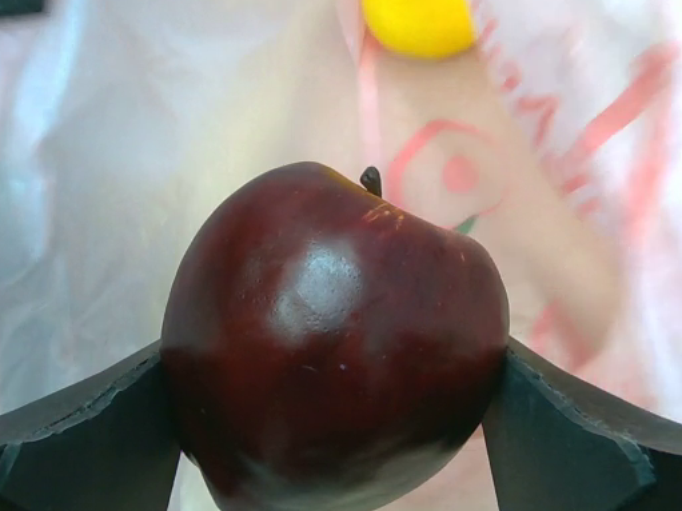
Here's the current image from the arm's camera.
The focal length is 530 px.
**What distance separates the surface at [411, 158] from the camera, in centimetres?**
27

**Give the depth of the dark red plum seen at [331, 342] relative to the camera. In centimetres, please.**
10

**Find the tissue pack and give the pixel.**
Not in frame.

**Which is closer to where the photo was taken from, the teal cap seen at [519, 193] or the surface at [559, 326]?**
Not in this picture.

